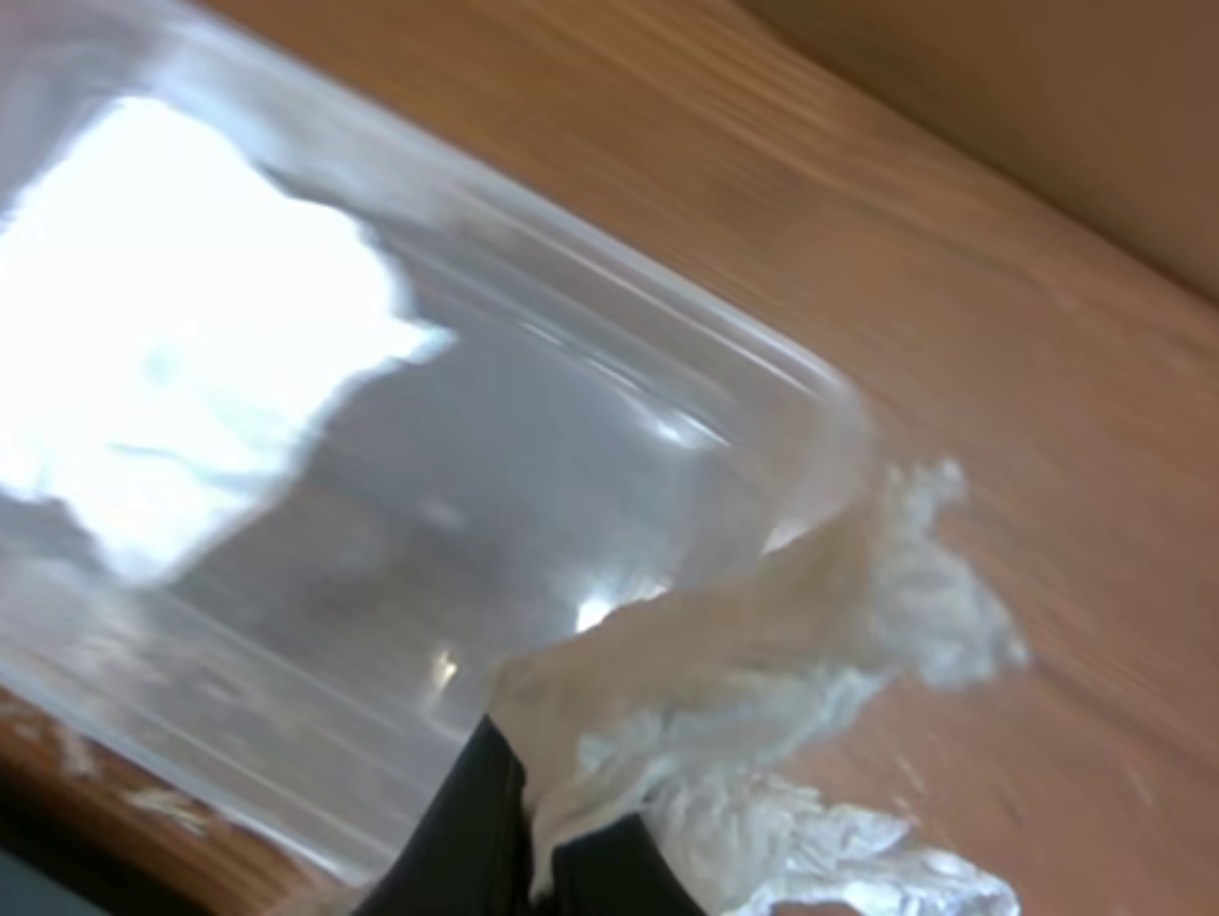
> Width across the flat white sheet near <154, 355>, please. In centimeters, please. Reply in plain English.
The true width of the flat white sheet near <154, 355> is 16.2 cm.
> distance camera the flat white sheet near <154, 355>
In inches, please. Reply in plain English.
From the viewpoint of this photo, the flat white sheet near <154, 355> is 12.9 in away.
